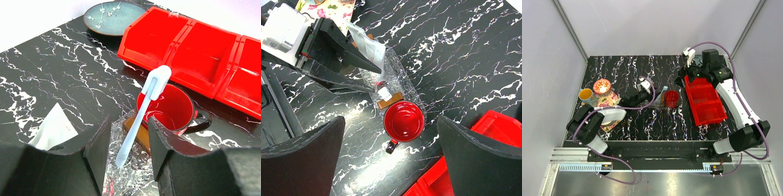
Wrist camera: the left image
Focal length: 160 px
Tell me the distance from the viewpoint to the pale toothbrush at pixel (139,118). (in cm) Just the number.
17.0
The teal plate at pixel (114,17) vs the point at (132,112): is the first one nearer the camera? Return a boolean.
false
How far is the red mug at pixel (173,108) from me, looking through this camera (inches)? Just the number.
11.3
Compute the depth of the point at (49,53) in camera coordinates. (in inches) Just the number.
16.9
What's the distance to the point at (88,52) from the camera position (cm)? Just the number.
43.8
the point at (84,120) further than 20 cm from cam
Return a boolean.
true
